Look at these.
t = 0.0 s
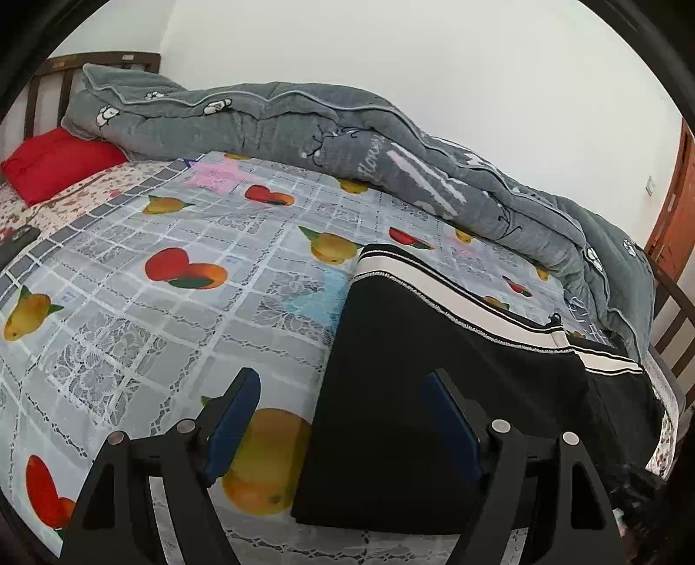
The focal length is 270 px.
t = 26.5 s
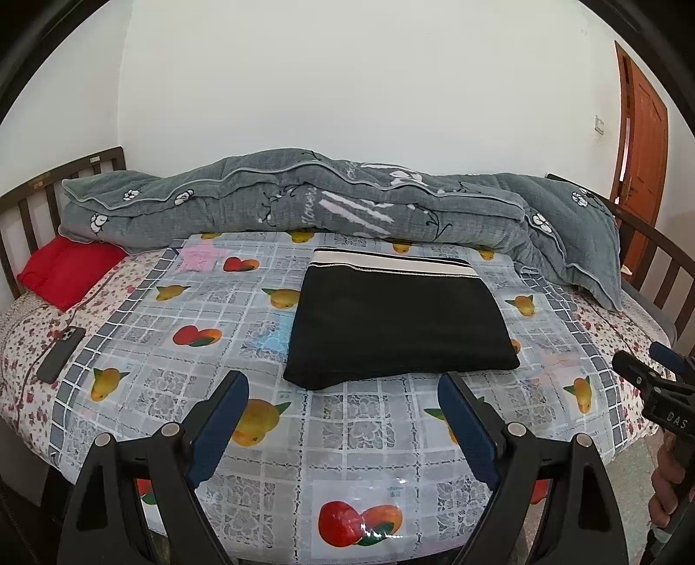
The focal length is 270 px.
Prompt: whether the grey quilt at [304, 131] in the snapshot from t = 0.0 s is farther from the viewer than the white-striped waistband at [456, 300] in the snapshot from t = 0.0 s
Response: yes

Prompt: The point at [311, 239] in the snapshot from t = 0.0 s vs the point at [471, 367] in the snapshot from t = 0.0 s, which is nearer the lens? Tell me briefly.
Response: The point at [471, 367] in the snapshot from t = 0.0 s is in front.

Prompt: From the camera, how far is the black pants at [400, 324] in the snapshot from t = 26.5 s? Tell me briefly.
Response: Estimated at 37.6 centimeters.

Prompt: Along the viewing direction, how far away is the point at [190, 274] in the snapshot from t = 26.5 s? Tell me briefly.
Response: The camera is 51.3 centimeters from the point at [190, 274] in the snapshot from t = 26.5 s.

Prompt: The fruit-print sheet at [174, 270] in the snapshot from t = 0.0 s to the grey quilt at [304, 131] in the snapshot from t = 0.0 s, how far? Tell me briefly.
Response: Roughly 41.4 centimeters in a straight line.

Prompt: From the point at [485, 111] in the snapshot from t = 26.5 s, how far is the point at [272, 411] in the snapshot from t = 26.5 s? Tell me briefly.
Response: Roughly 108.6 centimeters.

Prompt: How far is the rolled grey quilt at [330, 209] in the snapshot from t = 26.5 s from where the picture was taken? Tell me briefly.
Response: It's roughly 59.3 centimeters from the lens.

